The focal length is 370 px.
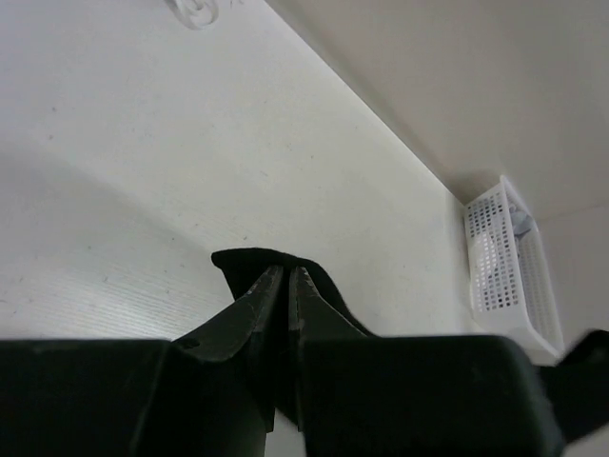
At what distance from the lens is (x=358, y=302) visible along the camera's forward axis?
0.477 m

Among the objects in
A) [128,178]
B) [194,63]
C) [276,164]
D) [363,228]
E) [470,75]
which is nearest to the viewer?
[128,178]

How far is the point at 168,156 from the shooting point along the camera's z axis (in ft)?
1.107

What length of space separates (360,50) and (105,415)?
66.7 cm

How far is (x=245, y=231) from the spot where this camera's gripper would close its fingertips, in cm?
23.3

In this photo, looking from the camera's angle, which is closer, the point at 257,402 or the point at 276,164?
the point at 257,402

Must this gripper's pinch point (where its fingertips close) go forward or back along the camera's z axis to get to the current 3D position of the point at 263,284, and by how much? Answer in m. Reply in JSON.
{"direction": "back", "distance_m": 0.029}

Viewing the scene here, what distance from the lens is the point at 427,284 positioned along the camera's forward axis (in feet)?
2.055

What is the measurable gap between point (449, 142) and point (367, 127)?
0.227 meters

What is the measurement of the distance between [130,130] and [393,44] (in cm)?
45.3

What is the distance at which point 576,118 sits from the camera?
0.655m

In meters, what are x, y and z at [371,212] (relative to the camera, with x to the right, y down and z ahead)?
(0.111, -0.032, 0.557)

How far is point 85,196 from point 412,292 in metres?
0.472

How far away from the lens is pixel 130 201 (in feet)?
0.989

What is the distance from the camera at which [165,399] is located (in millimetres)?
37

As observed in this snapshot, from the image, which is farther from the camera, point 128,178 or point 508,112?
point 508,112

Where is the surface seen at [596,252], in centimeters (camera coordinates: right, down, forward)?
(66.8, 4.2, 81.9)

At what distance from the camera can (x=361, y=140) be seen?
0.596 meters

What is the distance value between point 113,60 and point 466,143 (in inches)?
25.81

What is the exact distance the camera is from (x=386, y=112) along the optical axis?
0.699 metres

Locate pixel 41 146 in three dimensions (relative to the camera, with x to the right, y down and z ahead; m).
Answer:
(-0.185, -0.063, 0.265)

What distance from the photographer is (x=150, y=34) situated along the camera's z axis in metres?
0.359

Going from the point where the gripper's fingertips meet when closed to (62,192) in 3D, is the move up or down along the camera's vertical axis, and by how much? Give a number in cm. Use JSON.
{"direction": "up", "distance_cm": 4.6}

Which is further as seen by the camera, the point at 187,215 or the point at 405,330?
the point at 405,330

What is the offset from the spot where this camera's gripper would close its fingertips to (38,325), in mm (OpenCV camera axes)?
(-161, 42, 86)

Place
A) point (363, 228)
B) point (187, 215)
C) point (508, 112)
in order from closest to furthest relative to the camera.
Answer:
point (187, 215)
point (363, 228)
point (508, 112)

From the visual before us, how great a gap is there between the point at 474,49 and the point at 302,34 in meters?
0.270
